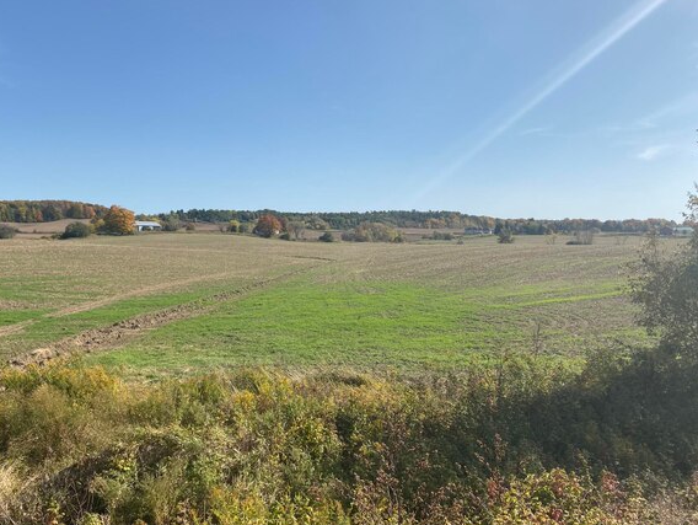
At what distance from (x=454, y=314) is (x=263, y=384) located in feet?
68.3

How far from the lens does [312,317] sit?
27.9m

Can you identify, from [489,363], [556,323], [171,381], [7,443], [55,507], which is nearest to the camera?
[55,507]

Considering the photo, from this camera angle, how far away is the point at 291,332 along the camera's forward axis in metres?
23.6

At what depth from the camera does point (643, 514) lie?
17.2 feet

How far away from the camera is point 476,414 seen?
357 inches

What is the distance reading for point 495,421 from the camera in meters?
8.87

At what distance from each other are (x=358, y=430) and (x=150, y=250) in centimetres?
7565

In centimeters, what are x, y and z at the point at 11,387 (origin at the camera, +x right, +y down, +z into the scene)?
(-739, 275, 908)

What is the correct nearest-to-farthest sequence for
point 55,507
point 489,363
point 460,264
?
point 55,507 → point 489,363 → point 460,264

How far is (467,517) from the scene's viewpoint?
18.2 feet

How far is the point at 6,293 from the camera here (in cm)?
3237

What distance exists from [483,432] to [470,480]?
175 cm

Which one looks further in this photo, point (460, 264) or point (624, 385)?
point (460, 264)

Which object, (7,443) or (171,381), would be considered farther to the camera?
(171,381)

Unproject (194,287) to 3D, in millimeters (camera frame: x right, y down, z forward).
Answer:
(-15105, 2442, 40971)

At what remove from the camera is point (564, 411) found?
9623mm

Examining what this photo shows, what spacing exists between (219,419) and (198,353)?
37.9 ft

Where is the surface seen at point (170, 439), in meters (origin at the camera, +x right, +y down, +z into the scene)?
(-2.92, 2.89, 6.84)

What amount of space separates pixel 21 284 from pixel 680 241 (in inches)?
1785

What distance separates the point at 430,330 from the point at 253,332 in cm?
1009

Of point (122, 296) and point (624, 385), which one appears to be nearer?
point (624, 385)

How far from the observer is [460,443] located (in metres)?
8.28
